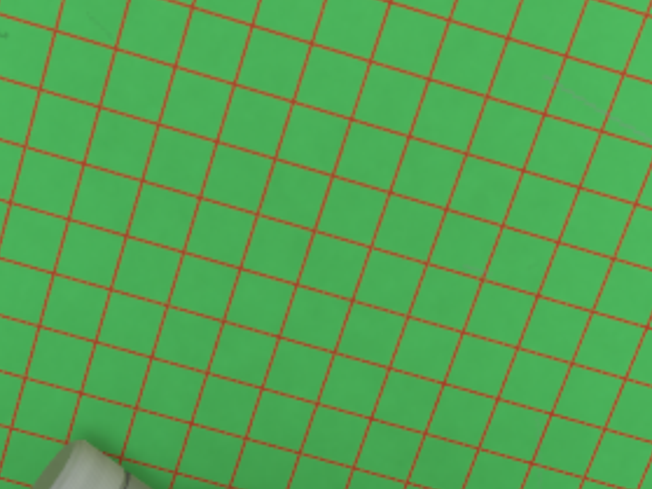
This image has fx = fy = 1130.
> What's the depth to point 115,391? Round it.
Roughly 16 cm.
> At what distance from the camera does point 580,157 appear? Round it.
That's 16 cm.
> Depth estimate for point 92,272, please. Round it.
About 16 cm from the camera.
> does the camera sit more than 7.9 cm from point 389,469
Yes
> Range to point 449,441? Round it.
Somewhere near 17 cm.
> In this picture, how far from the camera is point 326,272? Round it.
Looks like 16 cm.
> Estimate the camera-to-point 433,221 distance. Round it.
Roughly 16 cm from the viewpoint.
